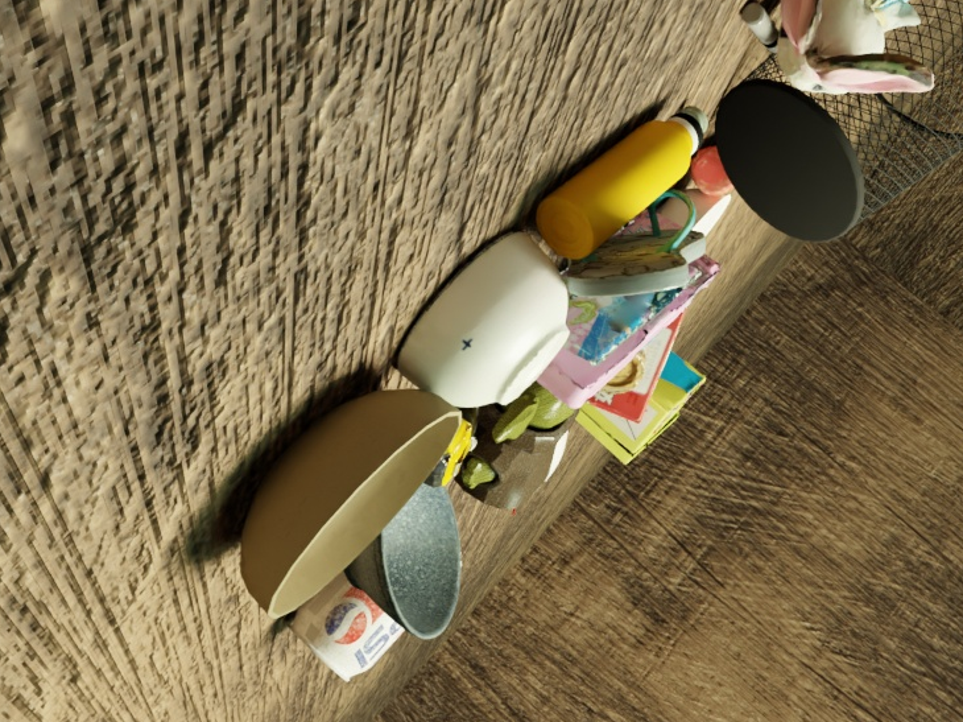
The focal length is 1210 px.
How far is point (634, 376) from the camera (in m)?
1.13
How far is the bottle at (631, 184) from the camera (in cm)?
76.5
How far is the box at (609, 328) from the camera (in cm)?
92.3
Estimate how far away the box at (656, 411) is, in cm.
139.2
